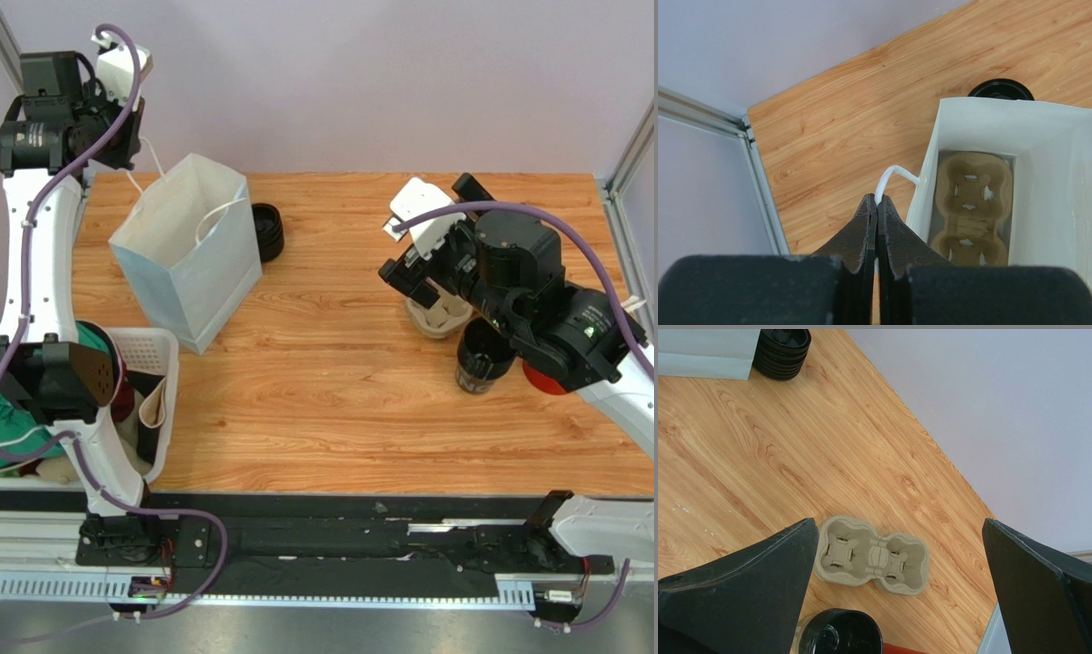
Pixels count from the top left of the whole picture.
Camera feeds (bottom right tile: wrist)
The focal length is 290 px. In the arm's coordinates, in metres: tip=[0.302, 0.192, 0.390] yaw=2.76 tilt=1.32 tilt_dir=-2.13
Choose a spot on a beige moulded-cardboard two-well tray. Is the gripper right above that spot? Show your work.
Beige moulded-cardboard two-well tray: at (873, 555)
Where the gripper would land: (760, 579)
Offset right in the image ≈ 0.155 m
Offset up in the image ≈ 0.041 m
Image right, in the arm's axes = (cos(yaw), sin(yaw)) = (cos(2.76), sin(2.76)) = (-0.928, 0.372)
Image up, in the arm's axes = (-sin(yaw), cos(yaw)) = (-0.372, -0.928)
Move = offset right × image right + offset up × image up = 0.155 × (-0.928, 0.372) + 0.041 × (-0.372, -0.928) = (-0.159, 0.020) m
New position = tip + move = (0.302, 0.192) + (-0.159, 0.020) = (0.143, 0.212) m
Distance to move = √((-0.159)² + 0.020²) = 0.160 m
Lined up (within 0.02 m)? 0.160 ≥ 0.02, so no
